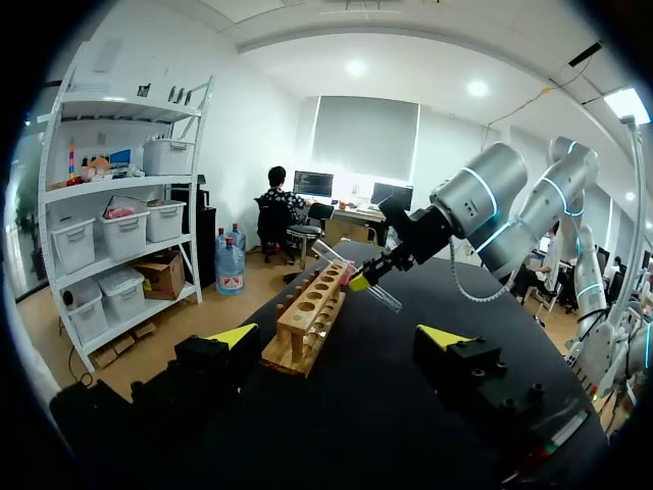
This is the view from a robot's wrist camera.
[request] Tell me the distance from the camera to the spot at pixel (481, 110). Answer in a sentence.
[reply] From the lens, the spot at pixel (481, 110) is about 1.864 m away.
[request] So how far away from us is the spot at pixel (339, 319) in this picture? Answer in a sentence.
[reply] The distance between the lens and the spot at pixel (339, 319) is 0.387 m.
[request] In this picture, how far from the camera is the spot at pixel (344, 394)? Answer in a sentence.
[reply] The spot at pixel (344, 394) is at a depth of 0.220 m.
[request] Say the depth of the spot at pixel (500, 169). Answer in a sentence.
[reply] The distance between the camera and the spot at pixel (500, 169) comes out to 0.251 m.
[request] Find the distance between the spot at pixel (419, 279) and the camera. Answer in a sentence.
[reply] The range from the camera to the spot at pixel (419, 279) is 0.639 m.
